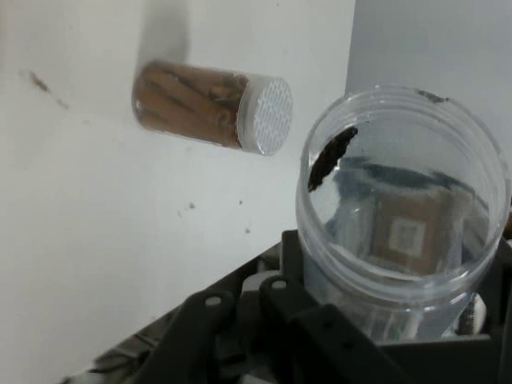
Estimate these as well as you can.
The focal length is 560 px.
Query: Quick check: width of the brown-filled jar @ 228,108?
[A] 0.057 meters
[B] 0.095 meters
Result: A
